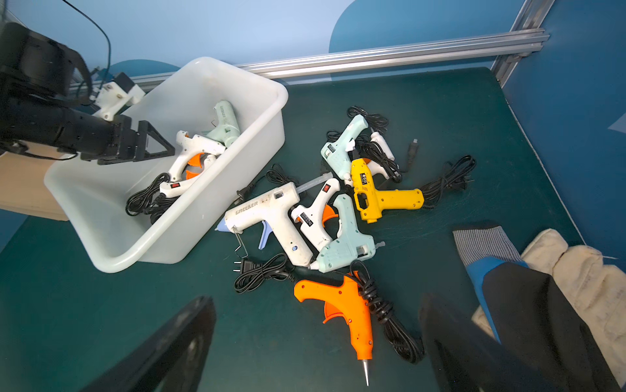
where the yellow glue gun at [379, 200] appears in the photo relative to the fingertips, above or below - above
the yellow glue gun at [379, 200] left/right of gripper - right
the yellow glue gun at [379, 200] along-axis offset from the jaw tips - 27.7 cm
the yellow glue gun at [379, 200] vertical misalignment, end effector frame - down 10.9 cm
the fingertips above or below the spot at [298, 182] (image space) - below
